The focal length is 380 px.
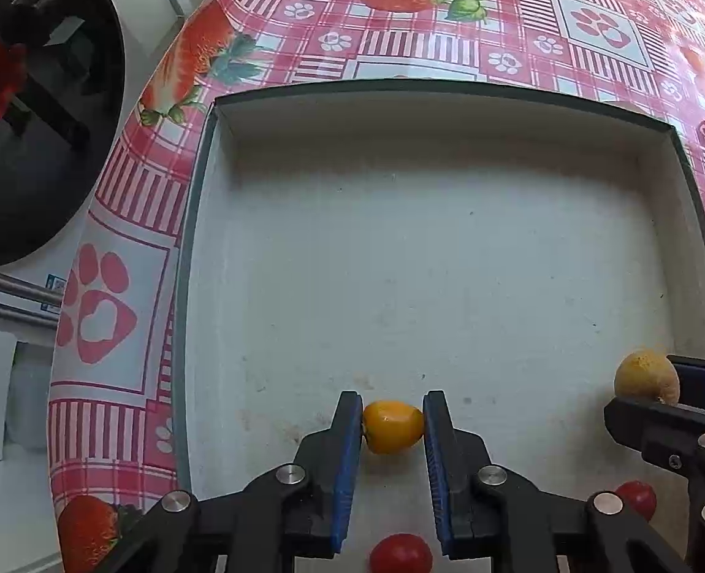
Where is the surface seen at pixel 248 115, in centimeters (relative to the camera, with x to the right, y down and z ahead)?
(-4.4, -7.1, 14.3)

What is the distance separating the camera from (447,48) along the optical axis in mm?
180

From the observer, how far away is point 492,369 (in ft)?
0.438

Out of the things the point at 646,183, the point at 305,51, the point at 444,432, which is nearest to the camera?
the point at 444,432

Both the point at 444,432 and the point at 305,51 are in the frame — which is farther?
the point at 305,51

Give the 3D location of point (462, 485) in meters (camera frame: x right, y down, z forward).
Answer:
(0.024, 0.045, 0.074)

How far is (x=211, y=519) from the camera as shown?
0.068 m

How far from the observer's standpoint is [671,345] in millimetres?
128

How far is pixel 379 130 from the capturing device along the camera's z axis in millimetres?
155

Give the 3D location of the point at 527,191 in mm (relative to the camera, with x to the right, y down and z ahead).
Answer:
(76, -43, 150)

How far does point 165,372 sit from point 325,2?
0.232 meters

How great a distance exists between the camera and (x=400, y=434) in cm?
11.1

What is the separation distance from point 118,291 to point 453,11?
0.242m

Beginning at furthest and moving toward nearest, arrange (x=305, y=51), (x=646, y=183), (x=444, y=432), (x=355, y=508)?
1. (x=305, y=51)
2. (x=646, y=183)
3. (x=355, y=508)
4. (x=444, y=432)

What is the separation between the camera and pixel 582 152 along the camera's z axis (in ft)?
0.489

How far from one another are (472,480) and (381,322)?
75mm

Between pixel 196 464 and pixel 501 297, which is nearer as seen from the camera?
pixel 196 464

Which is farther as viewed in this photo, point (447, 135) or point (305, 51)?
point (305, 51)

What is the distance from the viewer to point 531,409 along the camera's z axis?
128 millimetres

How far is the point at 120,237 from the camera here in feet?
0.444

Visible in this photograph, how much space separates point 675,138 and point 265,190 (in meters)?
0.195

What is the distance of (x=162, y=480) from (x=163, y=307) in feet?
0.244

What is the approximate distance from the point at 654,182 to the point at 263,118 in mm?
187
